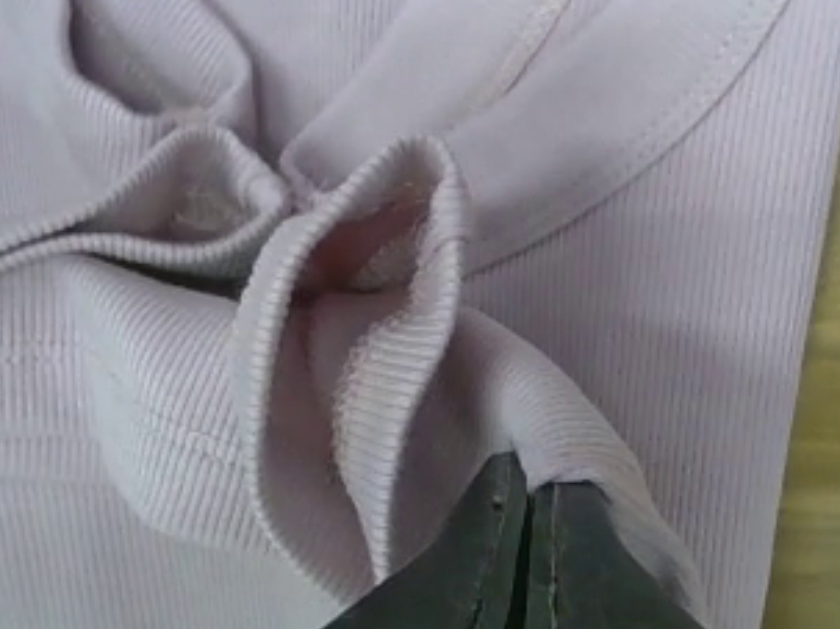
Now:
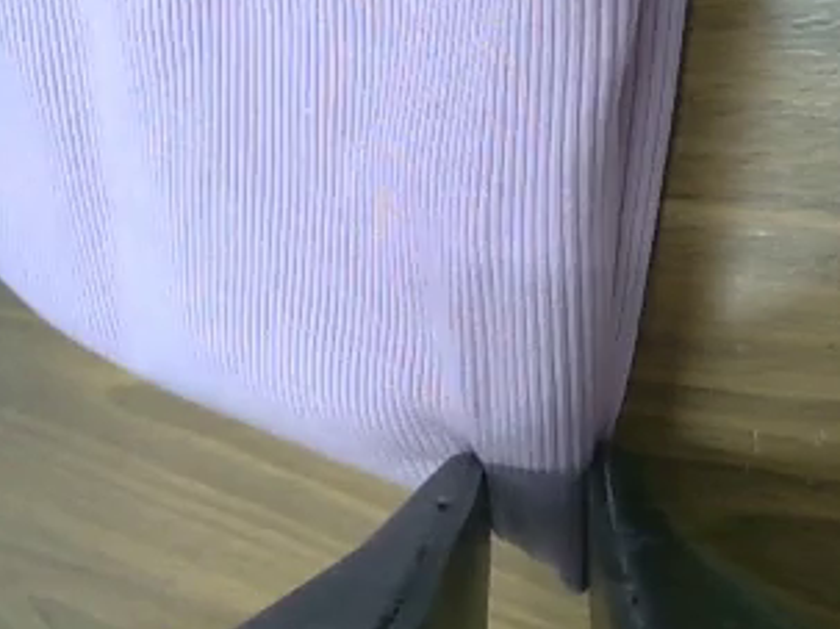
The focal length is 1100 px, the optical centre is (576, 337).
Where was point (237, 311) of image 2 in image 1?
out of view
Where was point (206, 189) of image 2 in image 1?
out of view
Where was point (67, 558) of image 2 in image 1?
out of view
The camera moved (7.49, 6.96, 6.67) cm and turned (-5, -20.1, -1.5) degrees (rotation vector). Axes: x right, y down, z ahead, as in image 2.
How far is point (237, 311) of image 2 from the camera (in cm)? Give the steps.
Same point in image 1: out of view, so can't triangulate
Estimated depth ≈ 16.7 cm
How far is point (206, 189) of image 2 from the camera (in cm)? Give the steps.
Same point in image 1: out of view, so can't triangulate
Estimated depth ≈ 16.5 cm
